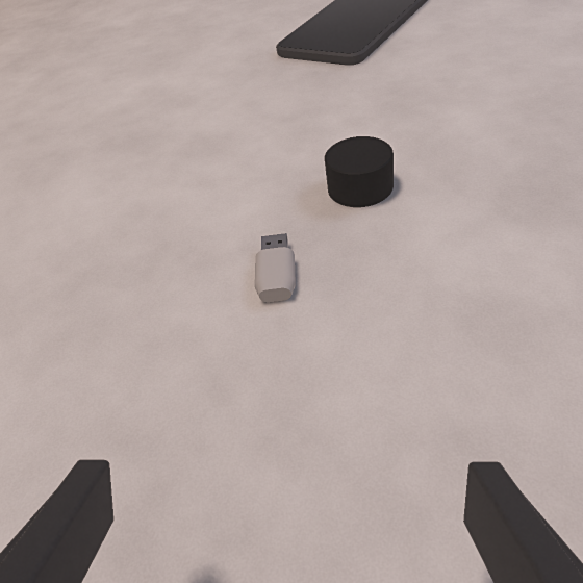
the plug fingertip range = 0.119 metres.
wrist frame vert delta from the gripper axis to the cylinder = Up 0.069 metres.
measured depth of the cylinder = 0.241 metres.
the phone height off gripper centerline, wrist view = Up 0.174 metres.
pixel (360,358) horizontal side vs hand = Right.
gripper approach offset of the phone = 0.325 metres.
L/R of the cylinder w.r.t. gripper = Right.
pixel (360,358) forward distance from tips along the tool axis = 0.082 metres.
